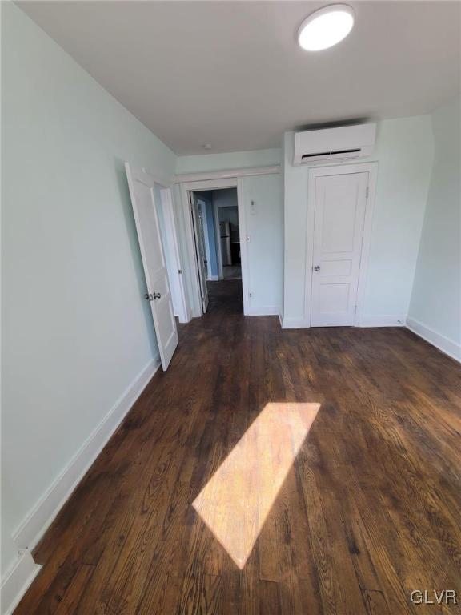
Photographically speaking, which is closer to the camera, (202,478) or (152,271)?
(202,478)

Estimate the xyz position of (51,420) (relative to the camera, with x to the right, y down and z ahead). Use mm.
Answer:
(-989, 621, 1327)

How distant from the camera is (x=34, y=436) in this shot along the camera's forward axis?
1227 millimetres

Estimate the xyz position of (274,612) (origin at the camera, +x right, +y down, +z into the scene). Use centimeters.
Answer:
(17, 119, 94)

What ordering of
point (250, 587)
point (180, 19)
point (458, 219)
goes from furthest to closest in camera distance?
point (458, 219) > point (180, 19) > point (250, 587)

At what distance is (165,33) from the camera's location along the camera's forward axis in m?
1.33

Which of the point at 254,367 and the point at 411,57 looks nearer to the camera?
the point at 411,57

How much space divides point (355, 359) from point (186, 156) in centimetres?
355

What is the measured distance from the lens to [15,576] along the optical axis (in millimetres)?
1029

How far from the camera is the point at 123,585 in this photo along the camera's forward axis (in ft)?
3.42

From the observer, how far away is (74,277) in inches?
59.6

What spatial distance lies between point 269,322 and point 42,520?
3.09m

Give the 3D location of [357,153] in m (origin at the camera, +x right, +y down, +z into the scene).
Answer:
(1.38, -1.68, 2.62)

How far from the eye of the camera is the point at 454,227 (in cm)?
247

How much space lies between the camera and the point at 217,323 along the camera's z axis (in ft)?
12.7

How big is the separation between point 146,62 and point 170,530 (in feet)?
9.00

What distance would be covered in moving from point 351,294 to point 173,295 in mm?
2666

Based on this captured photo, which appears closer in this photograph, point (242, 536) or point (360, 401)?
point (242, 536)

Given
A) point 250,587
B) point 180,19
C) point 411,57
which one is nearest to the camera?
point 250,587

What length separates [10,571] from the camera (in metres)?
1.01

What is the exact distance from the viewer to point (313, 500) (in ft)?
4.33

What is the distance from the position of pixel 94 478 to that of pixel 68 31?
259 centimetres

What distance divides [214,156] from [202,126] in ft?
3.27
